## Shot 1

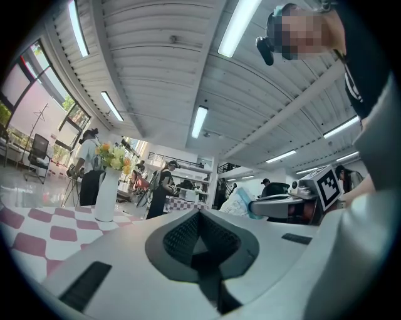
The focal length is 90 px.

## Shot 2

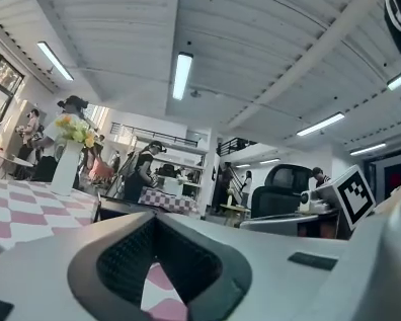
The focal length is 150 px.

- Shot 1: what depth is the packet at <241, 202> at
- 0.17 meters
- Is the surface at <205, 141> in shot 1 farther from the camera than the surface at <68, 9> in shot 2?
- yes
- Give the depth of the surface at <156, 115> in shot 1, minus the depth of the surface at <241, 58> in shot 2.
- 0.53 meters
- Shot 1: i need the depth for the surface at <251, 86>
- 1.42 meters
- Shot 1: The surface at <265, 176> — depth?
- 4.86 meters
